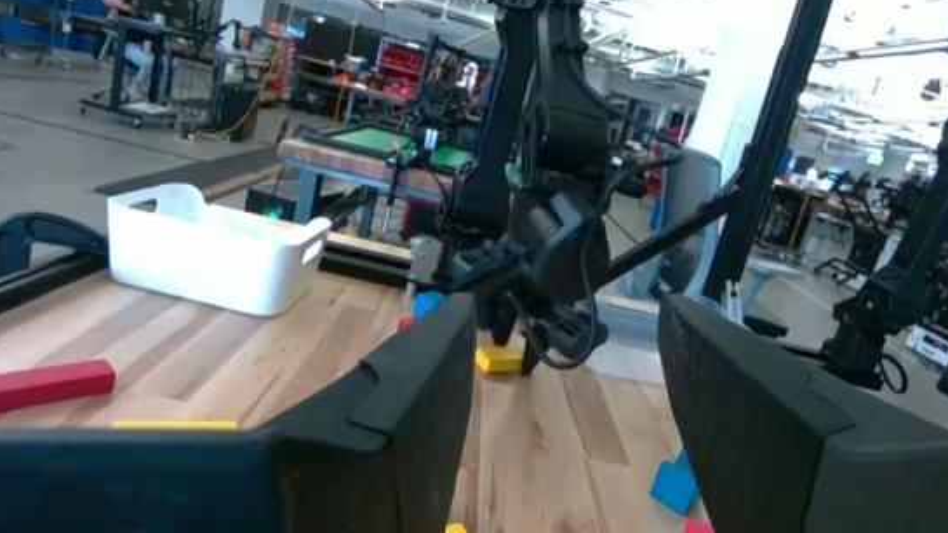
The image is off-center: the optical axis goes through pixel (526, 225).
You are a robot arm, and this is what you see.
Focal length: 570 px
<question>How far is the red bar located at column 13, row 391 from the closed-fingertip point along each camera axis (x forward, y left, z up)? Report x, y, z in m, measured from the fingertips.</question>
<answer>(0.248, 0.339, -0.087)</answer>
